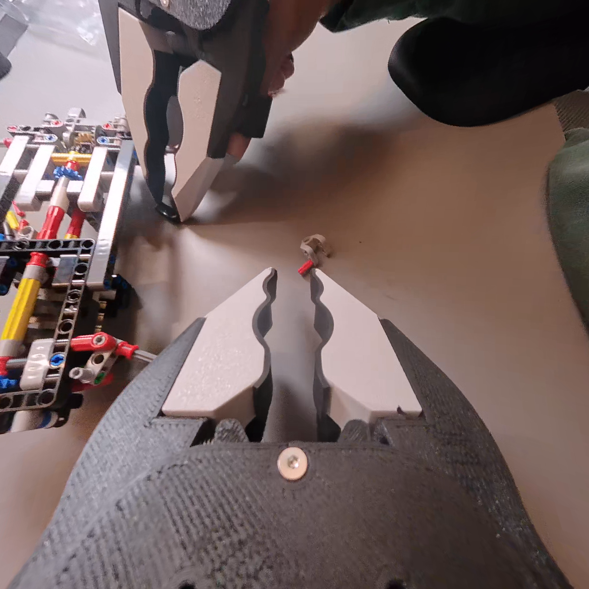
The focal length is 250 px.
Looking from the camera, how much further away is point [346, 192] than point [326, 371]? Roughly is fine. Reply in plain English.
The difference in camera distance, point [346, 192] minus point [326, 371], is 12 cm.

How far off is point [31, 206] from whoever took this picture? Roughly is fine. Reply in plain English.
Along the camera's viewing axis, point [31, 206] is 15 cm out.

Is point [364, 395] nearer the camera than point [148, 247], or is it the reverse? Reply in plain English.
Between point [364, 395] and point [148, 247], the one that comes first in depth is point [364, 395].

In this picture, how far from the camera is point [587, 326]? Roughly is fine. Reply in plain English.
Along the camera's viewing axis, point [587, 326] is 15 cm out.

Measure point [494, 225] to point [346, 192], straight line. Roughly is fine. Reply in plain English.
Point [494, 225] and point [346, 192] are 11 cm apart.

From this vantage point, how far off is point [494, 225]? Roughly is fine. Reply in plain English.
Along the camera's viewing axis, point [494, 225] is 18 cm out.

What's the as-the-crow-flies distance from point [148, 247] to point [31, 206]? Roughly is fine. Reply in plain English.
The direct distance between point [148, 247] and point [31, 206] works out to 6 cm.

